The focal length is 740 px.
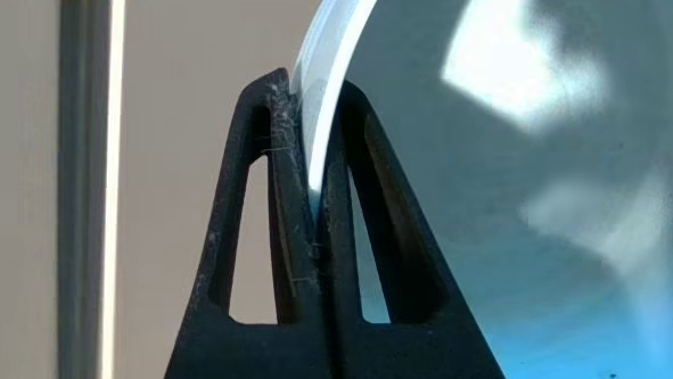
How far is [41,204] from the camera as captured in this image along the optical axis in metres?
0.298

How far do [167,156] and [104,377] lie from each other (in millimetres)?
116

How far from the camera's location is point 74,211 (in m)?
0.319

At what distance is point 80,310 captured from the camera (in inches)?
13.42

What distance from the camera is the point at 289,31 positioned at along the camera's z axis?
43.3cm

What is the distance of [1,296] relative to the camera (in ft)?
0.965

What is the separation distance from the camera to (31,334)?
31.7 centimetres

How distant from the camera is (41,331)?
0.321 metres

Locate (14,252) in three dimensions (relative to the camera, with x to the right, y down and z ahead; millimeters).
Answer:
(-133, 26, 293)

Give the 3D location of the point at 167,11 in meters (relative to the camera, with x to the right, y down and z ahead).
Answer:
(-0.078, -0.082, 0.331)

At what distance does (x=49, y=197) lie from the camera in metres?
0.303

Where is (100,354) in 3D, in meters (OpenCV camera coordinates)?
(-0.117, 0.082, 0.360)

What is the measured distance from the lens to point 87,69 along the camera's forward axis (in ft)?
0.990
